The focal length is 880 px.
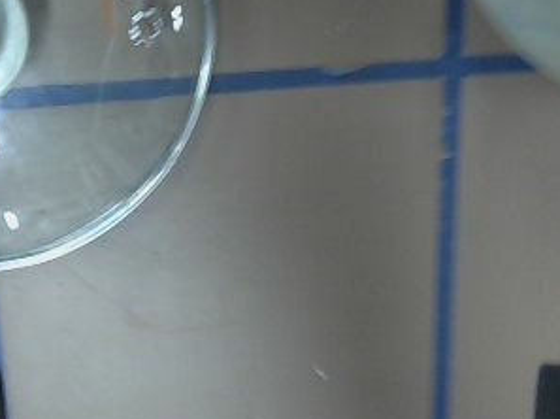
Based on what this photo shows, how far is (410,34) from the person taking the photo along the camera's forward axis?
425 millimetres

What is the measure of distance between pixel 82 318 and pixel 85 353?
0.067 ft

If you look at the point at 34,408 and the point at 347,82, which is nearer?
the point at 347,82

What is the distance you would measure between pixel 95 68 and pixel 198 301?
0.130m

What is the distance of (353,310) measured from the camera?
1.538 ft

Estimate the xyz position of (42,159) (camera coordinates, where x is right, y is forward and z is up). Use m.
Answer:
(-0.115, 0.418, 0.024)

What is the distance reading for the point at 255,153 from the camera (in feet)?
1.423

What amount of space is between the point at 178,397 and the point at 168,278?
6.9 cm

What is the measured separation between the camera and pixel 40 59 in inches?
15.85

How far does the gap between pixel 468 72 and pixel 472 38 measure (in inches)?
0.65

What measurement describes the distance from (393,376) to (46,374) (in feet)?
0.604

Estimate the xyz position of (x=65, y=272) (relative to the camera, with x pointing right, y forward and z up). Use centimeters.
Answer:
(-10.8, 43.9, -3.2)

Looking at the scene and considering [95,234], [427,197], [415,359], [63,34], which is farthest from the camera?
[415,359]

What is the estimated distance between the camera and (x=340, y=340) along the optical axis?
0.473m

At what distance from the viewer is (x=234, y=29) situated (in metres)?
0.412

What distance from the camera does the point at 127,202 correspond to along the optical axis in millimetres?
429

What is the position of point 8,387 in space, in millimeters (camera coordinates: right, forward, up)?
(-142, 454, -93)

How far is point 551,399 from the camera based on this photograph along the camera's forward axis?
14.2 cm

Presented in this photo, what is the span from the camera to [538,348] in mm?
492

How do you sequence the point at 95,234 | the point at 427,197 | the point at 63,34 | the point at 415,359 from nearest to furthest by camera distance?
the point at 63,34 < the point at 95,234 < the point at 427,197 < the point at 415,359

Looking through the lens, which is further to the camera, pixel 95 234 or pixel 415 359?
pixel 415 359

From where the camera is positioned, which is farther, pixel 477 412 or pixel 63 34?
pixel 477 412

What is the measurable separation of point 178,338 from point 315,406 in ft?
0.280
